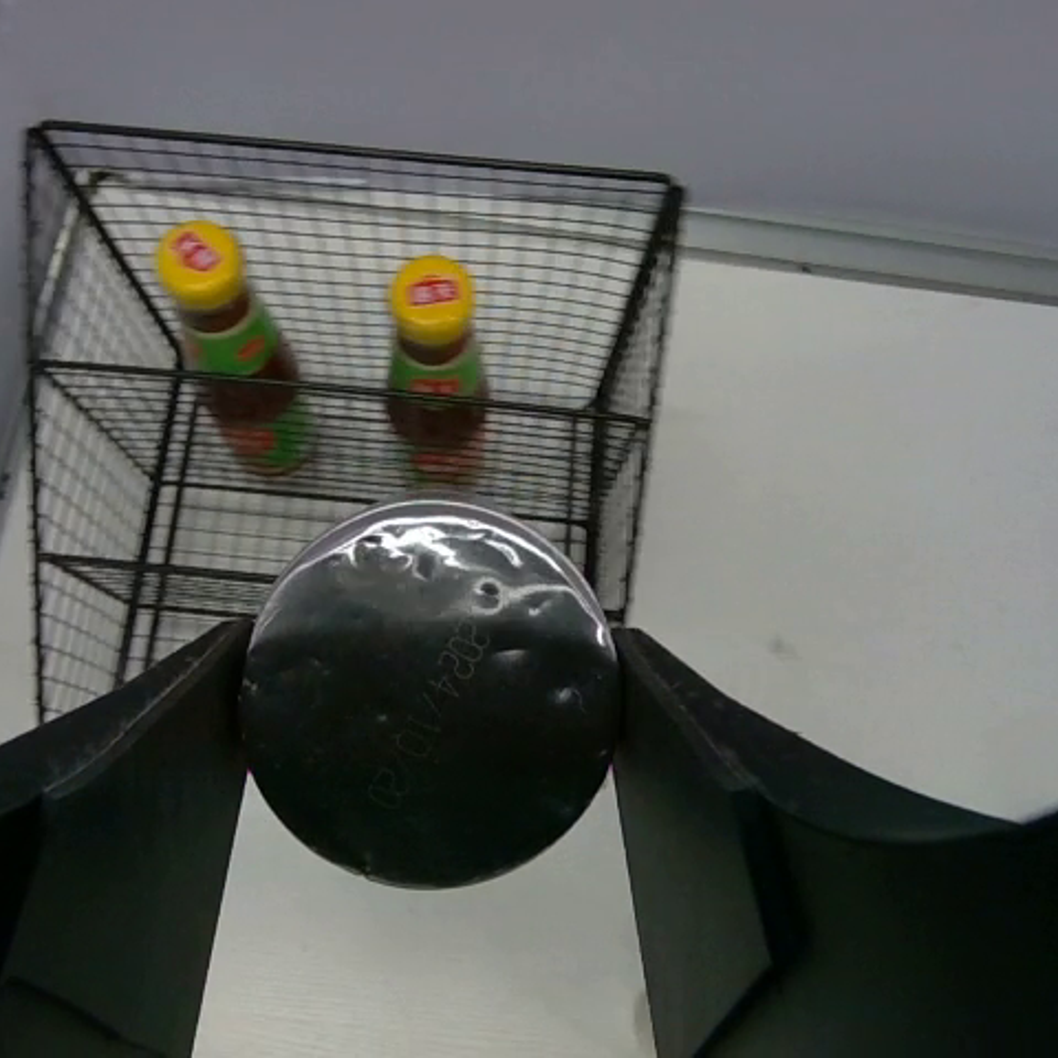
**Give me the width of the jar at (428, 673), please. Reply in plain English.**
Approximately 55 mm.

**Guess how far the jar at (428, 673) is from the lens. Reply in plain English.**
Looks like 123 mm.

